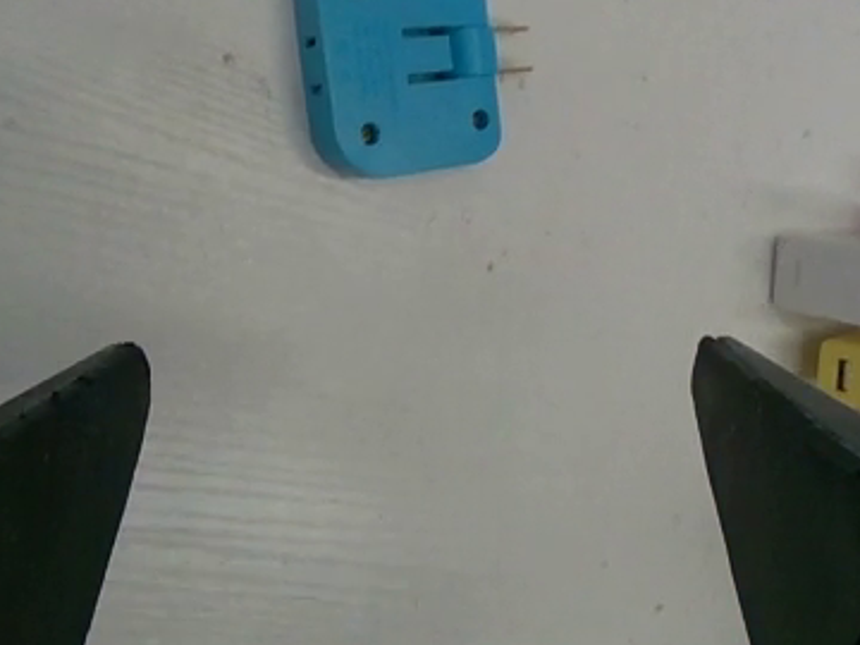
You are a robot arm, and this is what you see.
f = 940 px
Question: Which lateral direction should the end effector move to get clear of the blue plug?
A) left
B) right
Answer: B)

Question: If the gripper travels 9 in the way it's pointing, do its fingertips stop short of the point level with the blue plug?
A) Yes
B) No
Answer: B)

